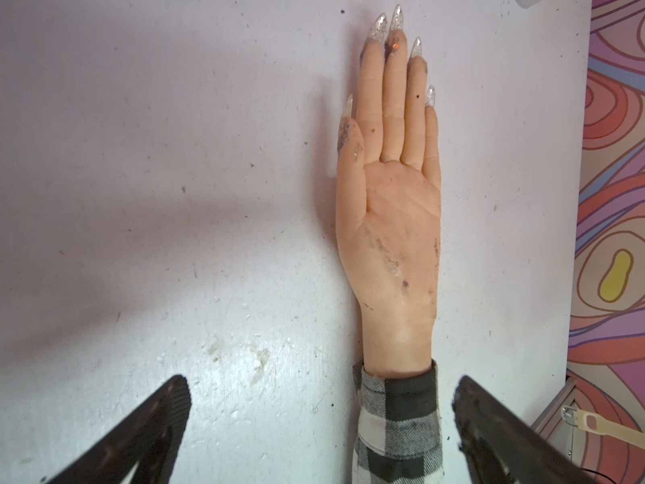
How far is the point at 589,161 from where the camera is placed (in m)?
0.516

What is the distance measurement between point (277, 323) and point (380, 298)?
6.1 cm

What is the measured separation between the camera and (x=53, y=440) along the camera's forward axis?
104 millimetres

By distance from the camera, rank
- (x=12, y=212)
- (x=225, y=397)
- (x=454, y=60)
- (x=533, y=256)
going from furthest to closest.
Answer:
(x=533, y=256) > (x=454, y=60) > (x=225, y=397) > (x=12, y=212)

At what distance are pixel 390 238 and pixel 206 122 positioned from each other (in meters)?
0.111

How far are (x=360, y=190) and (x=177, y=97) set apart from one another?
3.78 inches

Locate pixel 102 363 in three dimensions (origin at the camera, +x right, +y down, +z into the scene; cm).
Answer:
(-9.2, 4.7, 11.1)

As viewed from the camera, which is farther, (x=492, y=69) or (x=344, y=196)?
(x=492, y=69)

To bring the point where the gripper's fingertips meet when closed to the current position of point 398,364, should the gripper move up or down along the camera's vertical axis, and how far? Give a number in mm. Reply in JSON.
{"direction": "down", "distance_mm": 22}

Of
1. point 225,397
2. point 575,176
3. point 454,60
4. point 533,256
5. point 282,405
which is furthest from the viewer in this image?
point 575,176

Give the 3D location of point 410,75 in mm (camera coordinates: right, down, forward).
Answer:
(57, -102, 177)

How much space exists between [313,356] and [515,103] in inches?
13.59

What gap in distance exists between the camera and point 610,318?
0.512 meters

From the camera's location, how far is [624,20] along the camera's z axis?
468mm

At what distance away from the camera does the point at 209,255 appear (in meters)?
0.131

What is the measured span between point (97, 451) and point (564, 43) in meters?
0.604

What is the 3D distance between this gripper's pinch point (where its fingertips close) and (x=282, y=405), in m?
0.084

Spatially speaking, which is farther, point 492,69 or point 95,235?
point 492,69

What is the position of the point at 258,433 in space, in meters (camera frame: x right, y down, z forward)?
(-0.037, 0.103, 0.157)

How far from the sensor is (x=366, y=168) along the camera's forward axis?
0.160 metres

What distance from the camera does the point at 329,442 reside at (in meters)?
0.189

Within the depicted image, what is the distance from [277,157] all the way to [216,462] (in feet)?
0.513

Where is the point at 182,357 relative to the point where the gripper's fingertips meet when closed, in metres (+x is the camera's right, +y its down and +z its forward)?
(-0.065, 0.003, 0.033)

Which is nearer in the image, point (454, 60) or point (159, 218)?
point (159, 218)

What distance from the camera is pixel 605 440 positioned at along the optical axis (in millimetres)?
538

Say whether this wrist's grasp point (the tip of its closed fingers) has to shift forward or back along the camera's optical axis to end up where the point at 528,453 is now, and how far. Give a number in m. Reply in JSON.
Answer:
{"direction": "back", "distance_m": 0.031}

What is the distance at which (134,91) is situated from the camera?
0.108 meters
